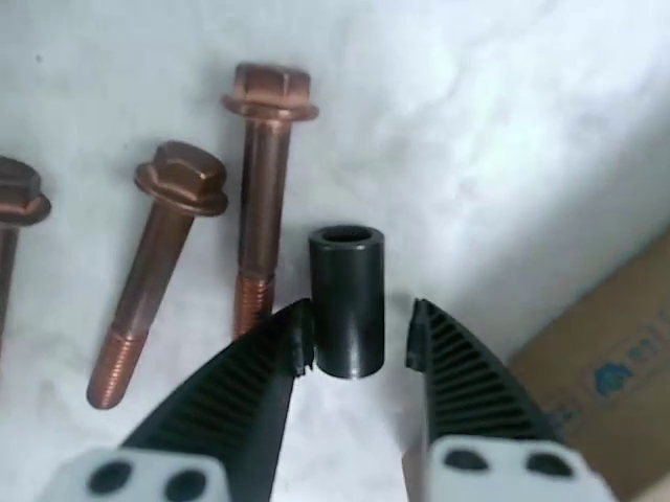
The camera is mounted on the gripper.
**Question:** the sleeve @ [348, 302] broader than 0.8 centimeters
(Y/N)
**Answer:** Y

**Question:** How long is the sleeve @ [348, 302] in actual size? Reply in plain English.
**Answer:** It measures roughly 3.9 centimeters.

**Question:** Estimate the distance from the camera to the sleeve @ [348, 302]. Reply in plain English.
**Answer:** It's roughly 11.4 centimeters from the lens.

